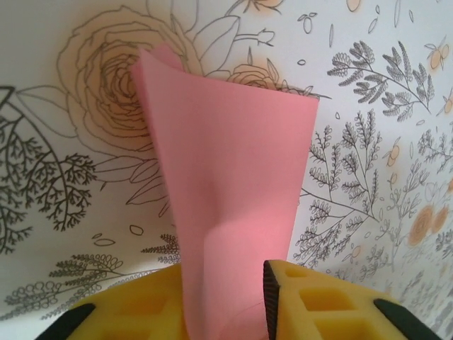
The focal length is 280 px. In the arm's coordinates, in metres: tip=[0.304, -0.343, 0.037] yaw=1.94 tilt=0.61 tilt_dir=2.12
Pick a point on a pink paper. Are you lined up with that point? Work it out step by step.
Pink paper: at (233, 141)
Spot straight below the gripper: (207, 245)
Error right in the image ≈ 0.013 m
Error up in the image ≈ 0.040 m
Image right, in the arm's axes = (cos(yaw), sin(yaw)) = (cos(1.94), sin(1.94)) = (-0.361, 0.933)
Image up, in the arm's axes = (-sin(yaw), cos(yaw)) = (-0.933, -0.361)
Move = error right × image right + error up × image up = 0.013 × (-0.361, 0.933) + 0.040 × (-0.933, -0.361) = (-0.042, -0.002) m
Target = tip + move = (0.304, -0.343) + (-0.042, -0.002) = (0.262, -0.345) m
Length of the move = √((-0.042)² + (-0.002)²) = 0.042 m
Lined up (within 0.02 m)? 0.042 ≥ 0.02, so no
